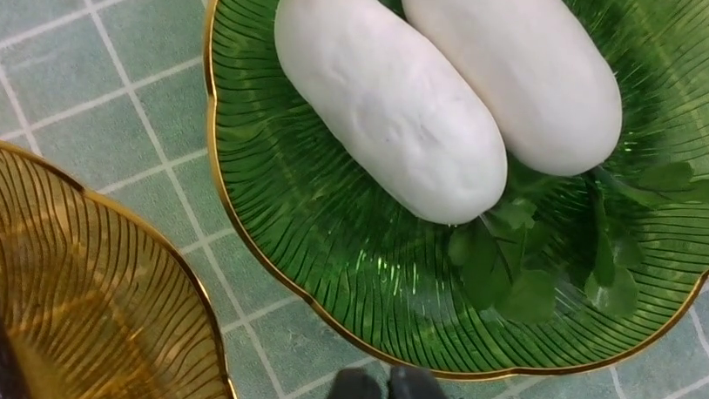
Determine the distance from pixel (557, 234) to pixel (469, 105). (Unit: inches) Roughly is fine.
approx 3 in

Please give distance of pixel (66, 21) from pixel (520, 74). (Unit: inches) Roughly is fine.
About 8 in apart.

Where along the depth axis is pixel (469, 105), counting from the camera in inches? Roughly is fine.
Depth: 13 in.

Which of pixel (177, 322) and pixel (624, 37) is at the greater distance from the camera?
Looks like pixel (624, 37).

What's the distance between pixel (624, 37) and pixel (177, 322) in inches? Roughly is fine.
Roughly 10 in.

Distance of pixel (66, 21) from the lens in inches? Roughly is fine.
Around 14 in.

